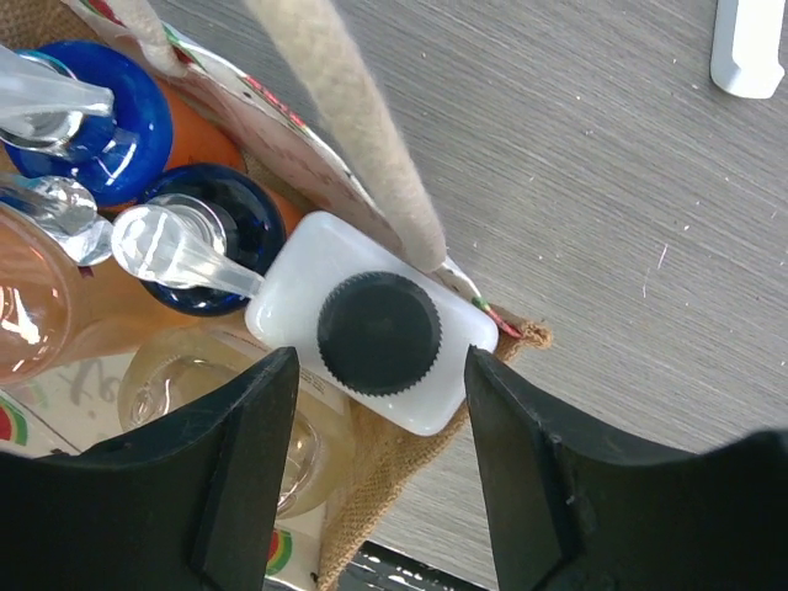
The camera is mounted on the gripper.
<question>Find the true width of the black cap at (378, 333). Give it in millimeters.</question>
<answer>About 35 millimeters.</answer>
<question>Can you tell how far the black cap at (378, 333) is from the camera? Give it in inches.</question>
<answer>About 5.3 inches.</answer>
